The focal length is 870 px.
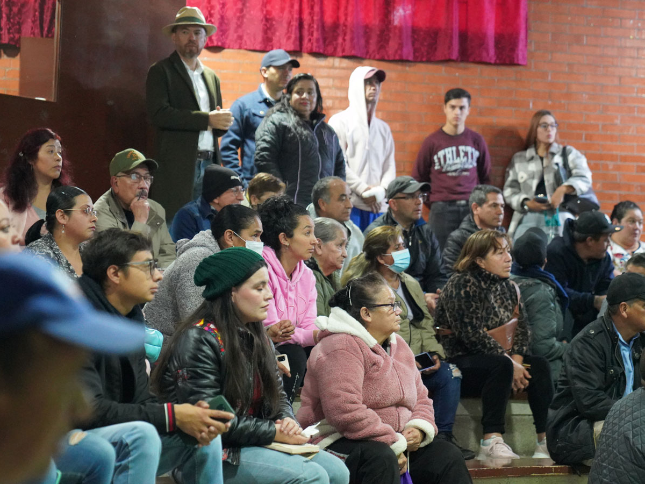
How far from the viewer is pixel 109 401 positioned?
9.42 feet

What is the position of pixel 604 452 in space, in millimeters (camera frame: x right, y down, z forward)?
(1192, 890, 3700)

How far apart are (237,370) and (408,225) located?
9.73 ft

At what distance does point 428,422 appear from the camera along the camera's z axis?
12.7ft

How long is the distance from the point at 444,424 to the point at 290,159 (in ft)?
8.18

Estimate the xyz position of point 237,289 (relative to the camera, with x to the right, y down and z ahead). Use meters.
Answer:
(-0.33, 0.19, 3.36)

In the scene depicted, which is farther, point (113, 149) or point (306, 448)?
point (113, 149)

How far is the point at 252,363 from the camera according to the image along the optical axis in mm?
3312

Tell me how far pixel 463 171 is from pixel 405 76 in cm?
127

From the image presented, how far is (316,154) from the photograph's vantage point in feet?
21.0

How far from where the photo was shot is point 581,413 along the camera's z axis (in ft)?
14.9

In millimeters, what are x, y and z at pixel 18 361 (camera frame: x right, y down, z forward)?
(-236, 93, 664)

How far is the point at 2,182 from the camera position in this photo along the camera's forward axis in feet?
15.5

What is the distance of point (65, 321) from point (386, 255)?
4416 millimetres

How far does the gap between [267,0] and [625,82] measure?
375 centimetres

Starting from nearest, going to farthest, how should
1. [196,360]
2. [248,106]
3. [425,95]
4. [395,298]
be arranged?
[196,360]
[395,298]
[248,106]
[425,95]

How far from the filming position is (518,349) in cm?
508

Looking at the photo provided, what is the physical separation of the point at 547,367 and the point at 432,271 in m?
1.09

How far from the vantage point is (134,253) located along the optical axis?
317 cm

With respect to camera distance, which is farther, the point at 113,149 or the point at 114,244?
the point at 113,149

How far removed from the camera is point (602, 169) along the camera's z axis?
8836mm

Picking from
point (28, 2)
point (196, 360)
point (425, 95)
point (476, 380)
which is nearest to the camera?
point (196, 360)

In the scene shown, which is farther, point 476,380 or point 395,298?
point 476,380
